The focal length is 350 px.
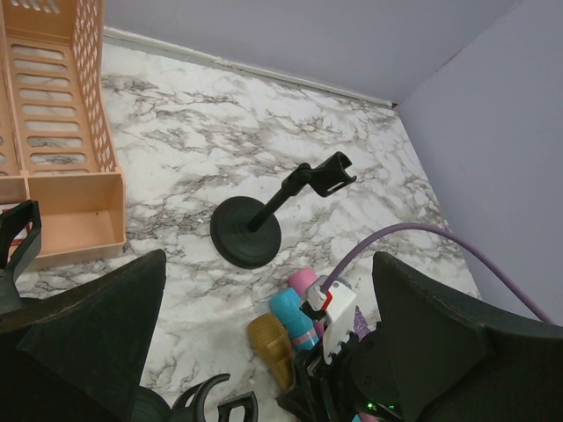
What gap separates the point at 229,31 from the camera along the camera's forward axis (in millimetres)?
621

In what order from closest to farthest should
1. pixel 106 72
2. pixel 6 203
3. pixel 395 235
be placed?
pixel 6 203 < pixel 106 72 < pixel 395 235

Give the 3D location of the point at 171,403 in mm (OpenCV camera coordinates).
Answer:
(-124, 205, 372)

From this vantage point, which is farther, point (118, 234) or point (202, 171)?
point (202, 171)

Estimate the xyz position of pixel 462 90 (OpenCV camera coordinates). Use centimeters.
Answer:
(44.4, -31.1, 85.4)

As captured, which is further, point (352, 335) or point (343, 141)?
point (343, 141)

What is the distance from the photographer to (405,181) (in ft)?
2.717

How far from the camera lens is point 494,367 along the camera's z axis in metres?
0.063

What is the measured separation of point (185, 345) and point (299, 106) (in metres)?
0.523

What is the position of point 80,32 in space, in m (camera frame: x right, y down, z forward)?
(-0.259, -0.233, 0.433)

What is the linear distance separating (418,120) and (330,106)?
31.3 centimetres

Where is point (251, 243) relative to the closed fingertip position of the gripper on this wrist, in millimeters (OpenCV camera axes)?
(-41, 22, 347)

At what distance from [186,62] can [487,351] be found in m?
0.650

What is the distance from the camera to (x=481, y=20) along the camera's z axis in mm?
775

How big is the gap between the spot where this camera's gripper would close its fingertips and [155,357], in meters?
0.306

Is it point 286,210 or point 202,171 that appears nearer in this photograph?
point 202,171

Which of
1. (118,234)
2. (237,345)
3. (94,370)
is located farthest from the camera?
(237,345)

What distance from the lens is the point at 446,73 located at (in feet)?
2.898

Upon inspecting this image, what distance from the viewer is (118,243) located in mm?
373

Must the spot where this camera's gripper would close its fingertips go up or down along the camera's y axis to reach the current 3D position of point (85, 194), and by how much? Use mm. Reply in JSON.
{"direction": "up", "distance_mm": 41}

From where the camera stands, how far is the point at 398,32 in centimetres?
73.7

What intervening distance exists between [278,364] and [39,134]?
15.97 inches

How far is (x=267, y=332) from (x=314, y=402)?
3.85 inches

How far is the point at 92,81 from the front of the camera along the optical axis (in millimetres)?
407

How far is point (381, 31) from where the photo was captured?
72.4cm

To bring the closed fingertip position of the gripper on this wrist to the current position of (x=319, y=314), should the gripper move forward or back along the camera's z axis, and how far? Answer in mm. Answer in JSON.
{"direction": "forward", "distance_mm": 197}
